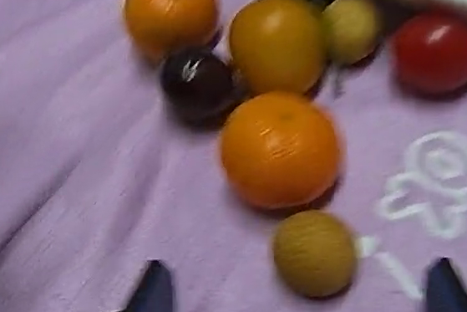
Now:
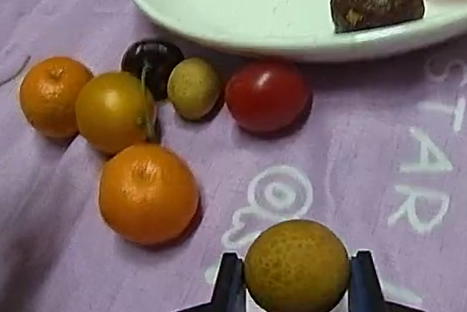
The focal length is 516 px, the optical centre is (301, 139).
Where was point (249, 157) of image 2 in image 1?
[407, 117]
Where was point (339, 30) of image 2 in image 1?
out of view
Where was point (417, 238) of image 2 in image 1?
out of view
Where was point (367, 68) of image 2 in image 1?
out of view
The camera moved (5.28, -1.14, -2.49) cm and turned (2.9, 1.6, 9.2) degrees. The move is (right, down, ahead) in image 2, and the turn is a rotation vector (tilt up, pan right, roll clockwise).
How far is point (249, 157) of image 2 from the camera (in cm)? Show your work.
In image 1: (407, 117)
Lens distortion: small
With the camera's turn undone = (407, 117) rotated by (-2.9, -1.6, -9.2) degrees = (389, 128)
Disparity in x = 389 - 249 = 140 px
Pixels from centre = 389 - 301 = 88 px
Depth = (focal length * move right - pixels from centre * move ahead) / disparity = (516 * 5.28 - 88 * (-2.49)) / 140 = (2724.48 - (-219.12)) / 140 = 2943.6 / 140 = 21.0 cm
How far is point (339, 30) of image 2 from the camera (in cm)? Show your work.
In image 1: out of view, so can't triangulate
Estimated depth ≈ 21.5 cm
